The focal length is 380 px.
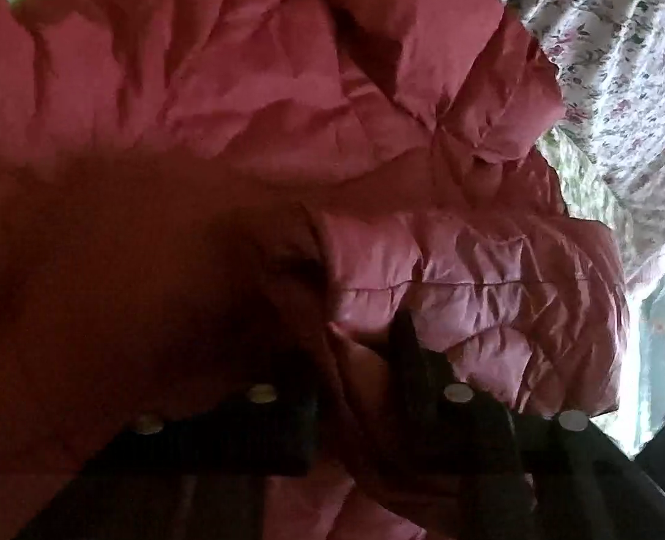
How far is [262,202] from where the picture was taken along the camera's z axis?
130mm

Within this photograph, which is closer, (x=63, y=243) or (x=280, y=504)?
(x=63, y=243)

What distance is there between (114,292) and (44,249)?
0.03 m

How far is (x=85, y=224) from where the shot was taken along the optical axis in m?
0.09

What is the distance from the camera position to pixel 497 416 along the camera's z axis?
7.1cm

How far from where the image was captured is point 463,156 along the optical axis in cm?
25.2

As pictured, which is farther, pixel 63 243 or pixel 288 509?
pixel 288 509

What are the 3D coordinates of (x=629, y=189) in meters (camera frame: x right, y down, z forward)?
(0.626, -0.153, 0.603)

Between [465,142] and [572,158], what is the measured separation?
0.31 metres

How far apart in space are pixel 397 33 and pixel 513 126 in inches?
5.56

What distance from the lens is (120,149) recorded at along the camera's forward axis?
0.322ft

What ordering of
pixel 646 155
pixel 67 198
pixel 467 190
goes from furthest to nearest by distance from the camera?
1. pixel 646 155
2. pixel 467 190
3. pixel 67 198

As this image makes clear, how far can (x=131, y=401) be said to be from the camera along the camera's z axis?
3.81 inches

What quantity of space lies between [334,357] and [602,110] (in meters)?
0.54

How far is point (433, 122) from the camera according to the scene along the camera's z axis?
0.763 ft

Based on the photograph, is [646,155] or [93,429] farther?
[646,155]

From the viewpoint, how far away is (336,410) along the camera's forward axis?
97mm

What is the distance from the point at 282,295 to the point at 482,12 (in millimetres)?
217

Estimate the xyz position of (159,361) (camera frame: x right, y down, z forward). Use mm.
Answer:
(-52, 29, 104)

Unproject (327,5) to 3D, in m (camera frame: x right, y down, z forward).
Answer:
(-0.005, -0.136, 0.161)

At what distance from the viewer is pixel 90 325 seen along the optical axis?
9.2 cm

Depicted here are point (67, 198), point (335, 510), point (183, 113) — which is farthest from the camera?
point (335, 510)

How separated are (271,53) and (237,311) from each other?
0.10 m
